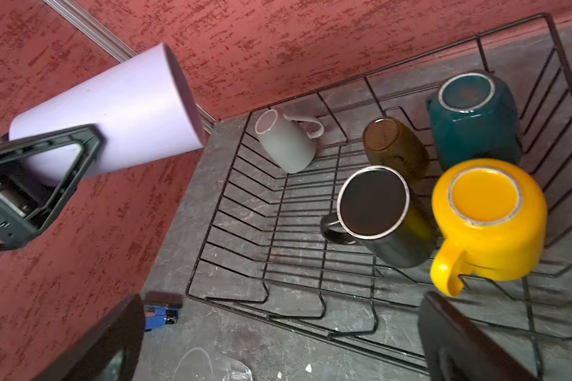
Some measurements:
If a flash went off at the camera, which object would its light reach first, the yellow mug seen at (490, 207) or the handle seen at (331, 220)?
Answer:
The yellow mug
Seen from the camera, which direction should I sweep my arm to get from the yellow mug seen at (490, 207) over to the black mug seen at (378, 217): left or right?
Answer:
Left
Of the yellow mug seen at (490, 207) and the handle, how many sit further right in the photo than the handle: none or one?
Answer:
One
